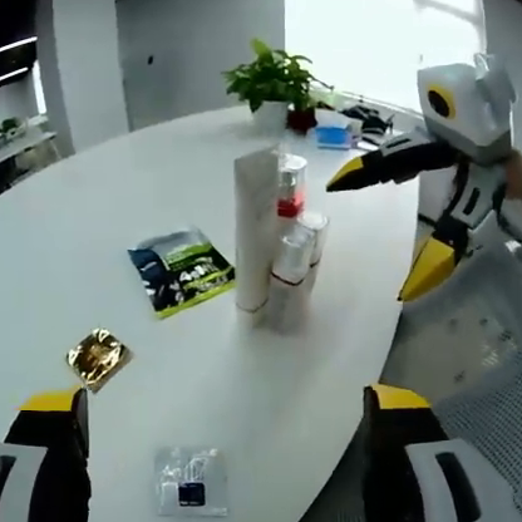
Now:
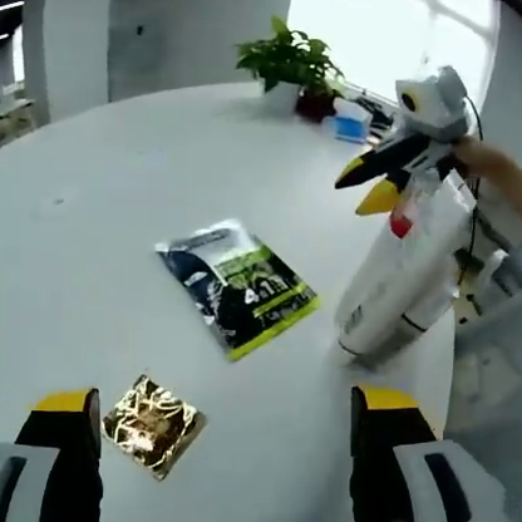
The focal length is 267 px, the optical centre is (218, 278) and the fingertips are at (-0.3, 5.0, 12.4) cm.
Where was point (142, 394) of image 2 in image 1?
[92, 338]
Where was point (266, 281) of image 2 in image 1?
[200, 266]
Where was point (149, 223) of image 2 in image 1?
[126, 231]
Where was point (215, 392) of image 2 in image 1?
[145, 339]
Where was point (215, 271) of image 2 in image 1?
[163, 261]
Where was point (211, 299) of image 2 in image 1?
[155, 279]
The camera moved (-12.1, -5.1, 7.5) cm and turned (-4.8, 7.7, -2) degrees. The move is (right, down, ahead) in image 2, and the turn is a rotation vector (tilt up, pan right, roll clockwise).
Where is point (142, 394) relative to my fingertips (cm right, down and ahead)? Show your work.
Same point in image 1: (92, 338)
Lens distortion: too large to triangulate
Estimated depth ≈ 19.1 cm
Right of the camera ≈ -6.0 cm
Down from the camera ≈ 9.2 cm
From the fingertips = (right, down, depth) - fingertips = (-6.0, 9.2, 19.1) - (-0.3, 5.0, 12.4) = (-5.7, 4.2, 6.7) cm
Would the fingertips close on that exact spot? no
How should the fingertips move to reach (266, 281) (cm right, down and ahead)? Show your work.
Same point in image 1: (200, 266)
Lens distortion: small
With the camera's turn undone = (200, 266) rotated by (4.8, -7.7, 2) degrees = (164, 242)
Disparity in x = 164 - 266 = -102 px
Pixels from centre = 164 - 218 = -54 px
Depth = (focal length · move right - pixels from centre · move ahead) / disparity = (267 · (-12.1) - (-54) · 7.5) / (-102) = (-3230.7 - (-405)) / (-102) = -2825.7 / (-102) = 27.7 cm
Right of the camera ≈ 5.1 cm
Down from the camera ≈ 0.4 cm
From the fingertips = (right, down, depth) - fingertips = (5.1, 0.4, 27.7) - (-0.3, 5.0, 12.4) = (5.4, -4.6, 15.3) cm
Would the fingertips close on that exact spot? no
